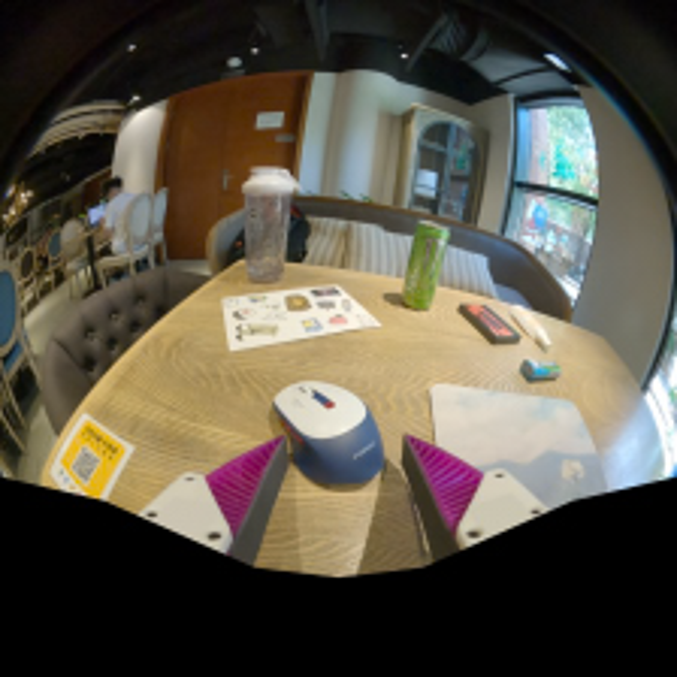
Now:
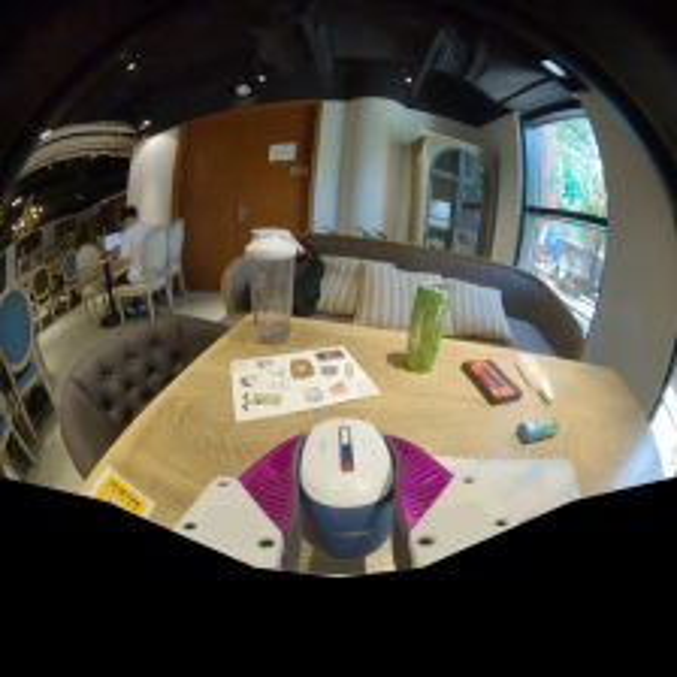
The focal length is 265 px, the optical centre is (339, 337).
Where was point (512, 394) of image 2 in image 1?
[511, 336]
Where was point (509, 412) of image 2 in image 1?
[510, 352]
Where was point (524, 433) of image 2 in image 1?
[529, 370]
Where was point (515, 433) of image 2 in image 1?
[519, 371]
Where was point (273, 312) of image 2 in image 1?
[267, 252]
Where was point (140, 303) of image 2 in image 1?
[122, 274]
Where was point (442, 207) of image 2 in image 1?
[430, 176]
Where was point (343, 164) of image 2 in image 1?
[330, 132]
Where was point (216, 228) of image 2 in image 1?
[199, 195]
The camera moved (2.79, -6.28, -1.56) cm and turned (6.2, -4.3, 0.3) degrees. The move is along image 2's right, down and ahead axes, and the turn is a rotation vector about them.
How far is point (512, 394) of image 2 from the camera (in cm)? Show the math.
Match in image 1: (511, 336)
Lens distortion: too large to triangulate
Depth ≈ 38.6 cm
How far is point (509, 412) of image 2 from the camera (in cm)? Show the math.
Match in image 1: (510, 352)
Lens distortion: too large to triangulate
Depth ≈ 36.5 cm
